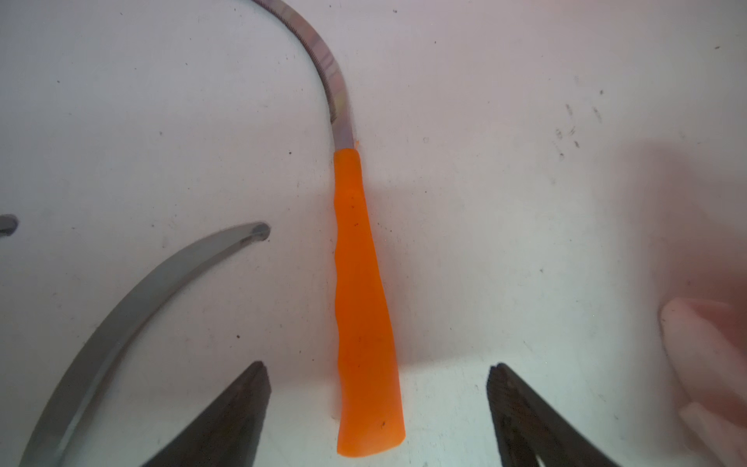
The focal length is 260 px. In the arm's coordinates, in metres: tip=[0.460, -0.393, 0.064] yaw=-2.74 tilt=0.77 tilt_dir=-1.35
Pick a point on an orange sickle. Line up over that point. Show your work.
Orange sickle: at (363, 303)
Spot straight below the gripper: (365, 362)
Error right in the image: about -0.001 m
Error up in the image: about 0.025 m
Image right, in the arm's axes = (cos(yaw), sin(yaw)) = (cos(-2.74), sin(-2.74)) = (-0.920, -0.391)
Image up, in the arm's axes = (-sin(yaw), cos(yaw)) = (0.391, -0.920)
Move = error right * image right + error up * image up = -0.001 * (-0.920, -0.391) + 0.025 * (0.391, -0.920) = (0.011, -0.023) m
Goal = tip + move = (0.460, -0.393) + (0.011, -0.023) = (0.471, -0.416) m
Length of the move = sqrt(0.011^2 + (-0.023)^2) = 0.025 m
Lined up already (within 0.02 m)? 0.025 >= 0.02, so no
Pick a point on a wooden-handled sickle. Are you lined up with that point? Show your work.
Wooden-handled sickle: at (142, 303)
Spot straight below the gripper: (365, 362)
Error right in the image: about -0.110 m
Error up in the image: about 0.026 m
Image right, in the arm's axes = (cos(yaw), sin(yaw)) = (cos(-2.74), sin(-2.74)) = (-0.920, -0.391)
Image up, in the arm's axes = (-sin(yaw), cos(yaw)) = (0.391, -0.920)
Move = error right * image right + error up * image up = -0.110 * (-0.920, -0.391) + 0.026 * (0.391, -0.920) = (0.111, 0.019) m
Goal = tip + move = (0.460, -0.393) + (0.111, 0.019) = (0.571, -0.374) m
Length of the move = sqrt(0.111^2 + 0.019^2) = 0.113 m
Lined up (within 0.02 m)? 0.113 >= 0.02, so no
